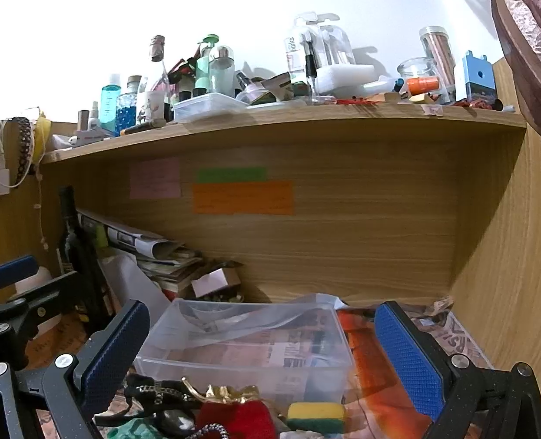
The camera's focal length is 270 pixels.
Query: What distance separates pixel (295, 399) from pixel (444, 267)?
a: 1278 millimetres
b: 845 millimetres
c: 559 millimetres
d: 369 millimetres
Result: d
Query: what is distance of pixel (216, 15) to the camera
a: 471 millimetres
b: 903 millimetres
c: 1729 millimetres
Result: a
Query: Please compute the straight-line distance between pixel (388, 187) and pixel (226, 153).
a: 308 millimetres
b: 147 millimetres
Result: a
Query: Depth estimate for pixel (295, 399), please.
a: 179 millimetres
b: 392 millimetres
c: 265 millimetres
Result: c
Query: Looking at this photo, what's the depth of pixel (226, 153)?
a: 506 millimetres
b: 298 millimetres
Result: a
Query: Is it pixel (388, 187) or pixel (171, 414) that's closer to the camera?
a: pixel (171, 414)
b: pixel (388, 187)
Result: a
Query: what is distance between pixel (171, 414) and pixel (390, 73)
a: 623 millimetres
b: 1070 millimetres
Result: a
Query: the depth at pixel (444, 267)?
a: 433 millimetres
b: 269 millimetres
c: 698 millimetres
Result: a
